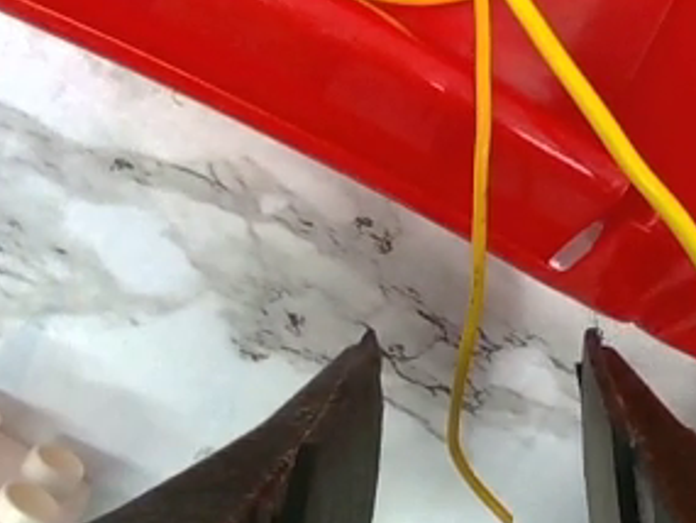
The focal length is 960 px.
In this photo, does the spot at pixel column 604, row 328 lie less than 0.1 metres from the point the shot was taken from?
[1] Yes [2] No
2
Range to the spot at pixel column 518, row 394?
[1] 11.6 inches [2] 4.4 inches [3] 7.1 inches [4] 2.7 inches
3
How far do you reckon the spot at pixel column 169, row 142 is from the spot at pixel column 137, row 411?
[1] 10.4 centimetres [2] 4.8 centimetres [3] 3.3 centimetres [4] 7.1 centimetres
2
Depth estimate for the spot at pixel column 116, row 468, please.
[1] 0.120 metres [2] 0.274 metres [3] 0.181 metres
3
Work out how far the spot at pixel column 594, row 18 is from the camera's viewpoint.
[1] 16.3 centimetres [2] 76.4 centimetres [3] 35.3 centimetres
1
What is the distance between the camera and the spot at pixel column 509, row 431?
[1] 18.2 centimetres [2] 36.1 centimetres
1
